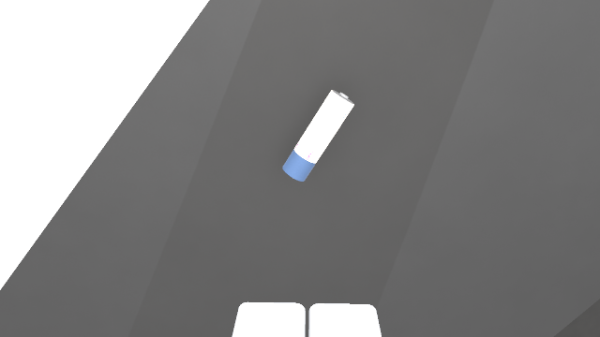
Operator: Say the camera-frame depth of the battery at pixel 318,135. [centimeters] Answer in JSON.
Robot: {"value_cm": 22.3}
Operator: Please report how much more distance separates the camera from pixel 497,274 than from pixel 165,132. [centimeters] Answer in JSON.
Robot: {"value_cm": 6.1}
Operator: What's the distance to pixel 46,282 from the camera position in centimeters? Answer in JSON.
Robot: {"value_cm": 25.5}
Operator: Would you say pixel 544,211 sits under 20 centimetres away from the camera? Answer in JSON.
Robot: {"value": false}
